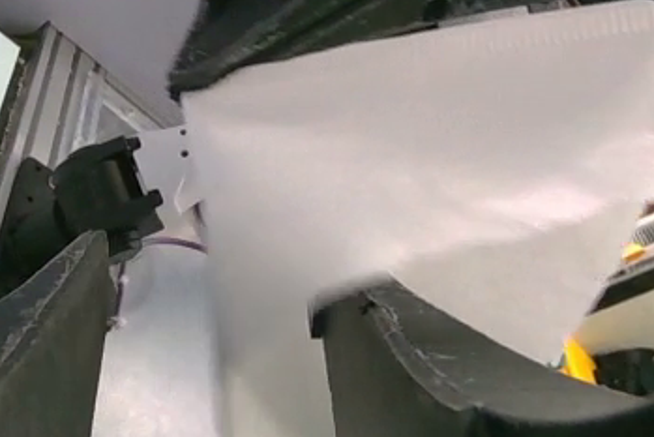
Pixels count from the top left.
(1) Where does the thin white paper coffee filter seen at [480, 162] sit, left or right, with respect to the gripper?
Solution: Right
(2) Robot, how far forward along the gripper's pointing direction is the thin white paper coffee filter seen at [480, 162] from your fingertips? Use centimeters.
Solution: Approximately 1.1 cm
